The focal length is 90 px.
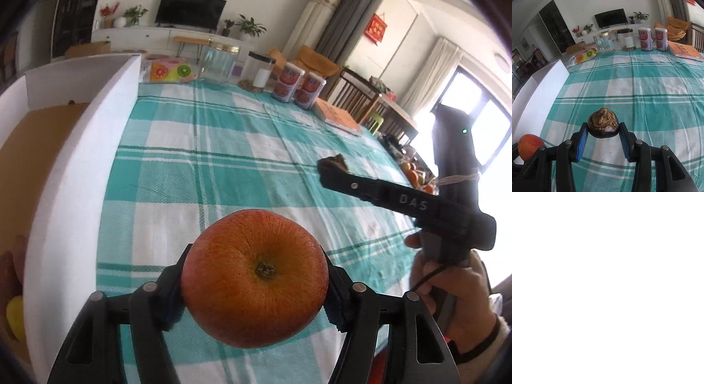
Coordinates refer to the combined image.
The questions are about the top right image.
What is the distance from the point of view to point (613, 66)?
0.365 meters

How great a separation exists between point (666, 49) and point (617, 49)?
0.274m

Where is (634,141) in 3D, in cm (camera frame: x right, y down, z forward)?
(2.5, 4.2, 7.4)

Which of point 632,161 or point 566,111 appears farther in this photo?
point 566,111

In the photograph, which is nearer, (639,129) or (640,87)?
(639,129)

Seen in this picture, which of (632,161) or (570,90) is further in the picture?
(570,90)

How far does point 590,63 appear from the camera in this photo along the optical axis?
0.442 m

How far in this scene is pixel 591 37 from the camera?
2.367 m

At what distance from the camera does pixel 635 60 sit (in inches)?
14.04

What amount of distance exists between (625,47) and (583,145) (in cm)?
48.4

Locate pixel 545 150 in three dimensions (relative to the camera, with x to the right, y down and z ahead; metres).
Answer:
(-0.055, 0.047, 0.055)

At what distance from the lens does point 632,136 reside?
8.5 centimetres

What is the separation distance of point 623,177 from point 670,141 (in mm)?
119

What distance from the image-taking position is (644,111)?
20.3 centimetres

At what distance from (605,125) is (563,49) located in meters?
3.578

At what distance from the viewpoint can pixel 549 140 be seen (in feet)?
0.704

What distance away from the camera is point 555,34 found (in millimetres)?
2273
